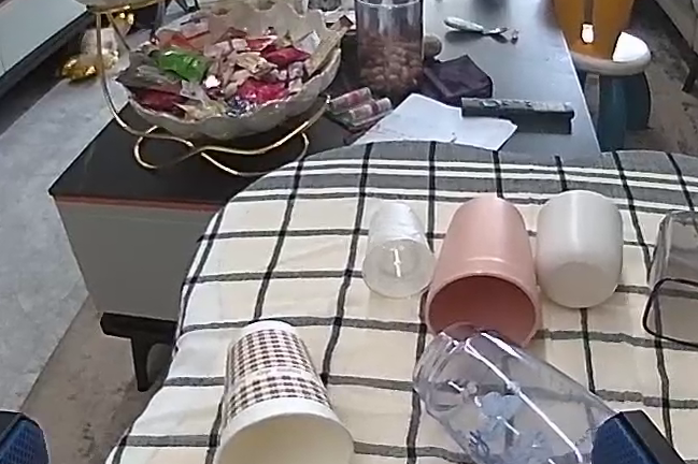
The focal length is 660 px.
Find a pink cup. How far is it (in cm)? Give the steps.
Location: (486, 266)
Endpoints: (436, 260), (536, 275)
Size in the image = √((536 − 436)² + (275 − 260)²) = 101 px
True size ≈ 6.5 cm
Depth = focal length × true size ÷ size in the image = 660 × 6.5 ÷ 101 = 42.5 cm
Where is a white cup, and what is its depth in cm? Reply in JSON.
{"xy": [580, 232], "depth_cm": 43.6}
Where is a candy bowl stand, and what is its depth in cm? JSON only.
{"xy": [218, 74], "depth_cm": 80.2}
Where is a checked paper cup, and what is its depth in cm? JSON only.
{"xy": [280, 409], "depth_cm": 32.3}
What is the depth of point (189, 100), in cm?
75.4
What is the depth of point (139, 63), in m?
0.82
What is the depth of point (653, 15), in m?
2.18
